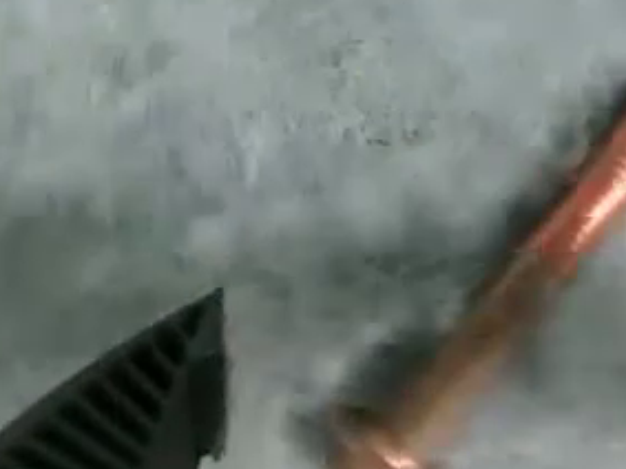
Tell me how far into the scene the point at (569,330) sits, measured from the camera.
Options: 4 centimetres | 16 centimetres | 7 centimetres | 34 centimetres
=> 16 centimetres
Measure how far the point at (368,397) and the bolt located at (503,301) are from each other.
Options: 3 centimetres | 9 centimetres | 17 centimetres | 5 centimetres
=> 3 centimetres
how far away is the point at (534,167) from the camera in this shot
Options: 9 centimetres | 15 centimetres | 6 centimetres
=> 15 centimetres
How far is the point at (388,147) from the point at (456,412)?
Options: 7 centimetres | 4 centimetres
=> 4 centimetres
